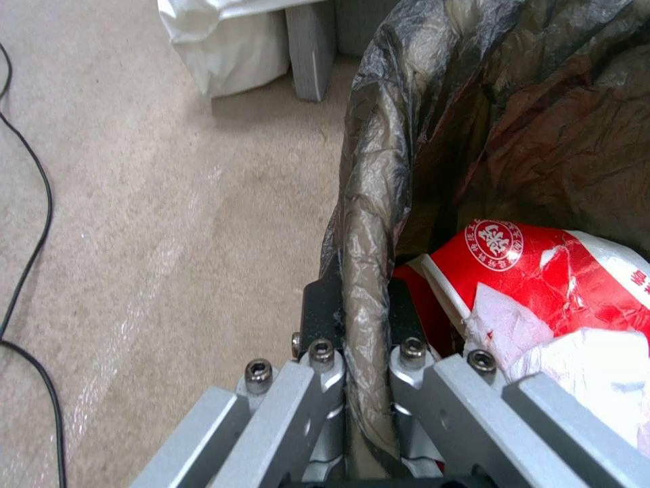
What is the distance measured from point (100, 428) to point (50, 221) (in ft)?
1.14

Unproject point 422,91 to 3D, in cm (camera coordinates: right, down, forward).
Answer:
(4.3, -5.1, 14.3)

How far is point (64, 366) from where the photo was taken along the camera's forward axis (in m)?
0.48

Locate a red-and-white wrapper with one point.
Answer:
(535, 263)

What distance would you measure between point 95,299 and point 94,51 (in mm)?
604

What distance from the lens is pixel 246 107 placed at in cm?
70.2

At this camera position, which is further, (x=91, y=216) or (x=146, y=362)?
(x=91, y=216)

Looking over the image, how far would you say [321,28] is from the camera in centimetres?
62.9

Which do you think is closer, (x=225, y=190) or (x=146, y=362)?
(x=146, y=362)

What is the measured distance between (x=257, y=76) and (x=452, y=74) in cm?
60.8

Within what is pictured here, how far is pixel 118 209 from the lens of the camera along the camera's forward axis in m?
0.60

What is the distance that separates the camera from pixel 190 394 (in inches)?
17.46

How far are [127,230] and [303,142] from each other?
340mm

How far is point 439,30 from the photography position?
0.470 ft

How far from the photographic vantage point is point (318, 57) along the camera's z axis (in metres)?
0.63

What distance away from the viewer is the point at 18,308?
52.9 cm

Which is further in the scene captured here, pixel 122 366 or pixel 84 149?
pixel 84 149

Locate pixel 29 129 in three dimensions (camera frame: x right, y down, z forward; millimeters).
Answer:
(-658, -199, 731)
